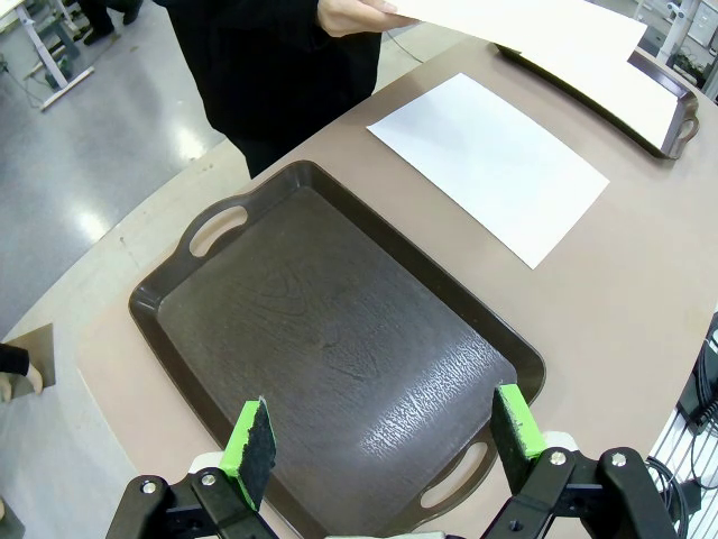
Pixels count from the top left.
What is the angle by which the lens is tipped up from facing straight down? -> 26°
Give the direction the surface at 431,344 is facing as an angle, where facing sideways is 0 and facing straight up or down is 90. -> 89°
